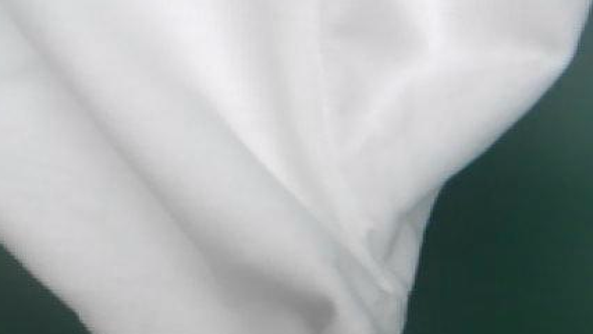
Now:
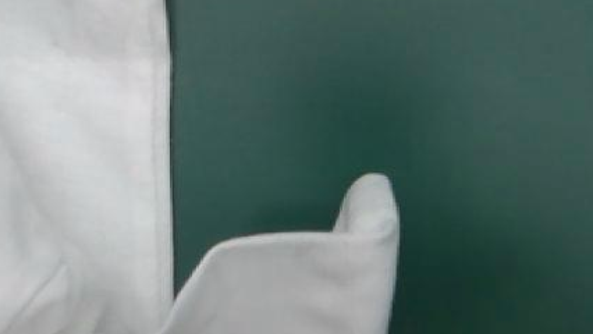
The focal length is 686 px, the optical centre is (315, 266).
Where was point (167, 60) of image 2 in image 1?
out of view
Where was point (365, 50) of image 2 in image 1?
out of view
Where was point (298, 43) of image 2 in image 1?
out of view
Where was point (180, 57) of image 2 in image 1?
out of view
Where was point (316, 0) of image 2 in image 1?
out of view
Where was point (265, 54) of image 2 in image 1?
out of view
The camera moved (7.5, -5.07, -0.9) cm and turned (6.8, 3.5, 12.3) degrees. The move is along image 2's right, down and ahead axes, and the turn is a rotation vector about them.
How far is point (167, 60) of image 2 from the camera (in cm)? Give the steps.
In image 1: out of view, so can't triangulate
Depth ≈ 16.1 cm
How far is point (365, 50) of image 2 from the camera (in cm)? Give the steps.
In image 1: out of view, so can't triangulate
Depth ≈ 15.7 cm
